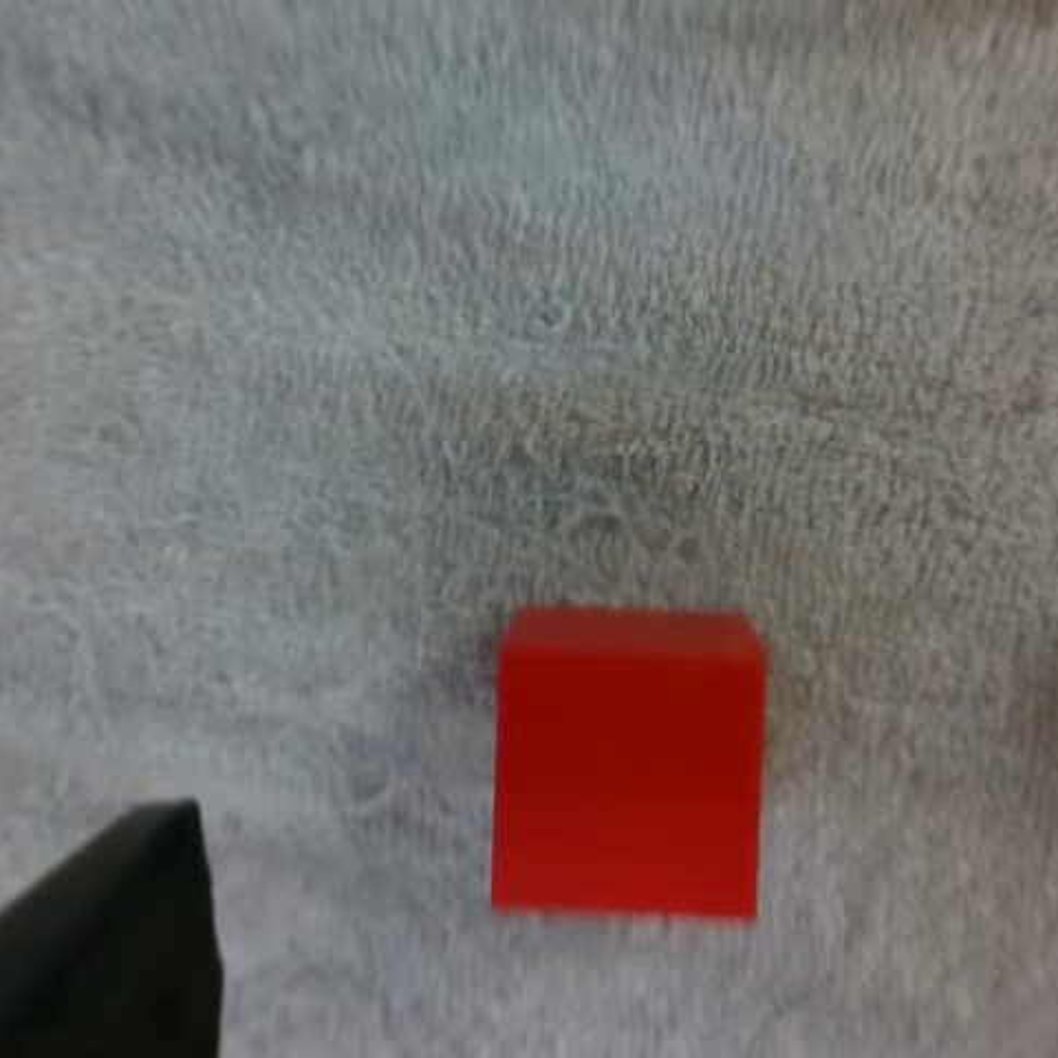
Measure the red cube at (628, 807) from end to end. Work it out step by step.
True span ≈ 5.0 cm
Endpoints: (624, 916), (636, 610)
Span in pixels = √((636 - 624)² + (916 - 610)²) = 306 px
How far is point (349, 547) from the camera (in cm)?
23.1
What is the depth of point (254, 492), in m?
0.230
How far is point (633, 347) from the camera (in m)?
0.228
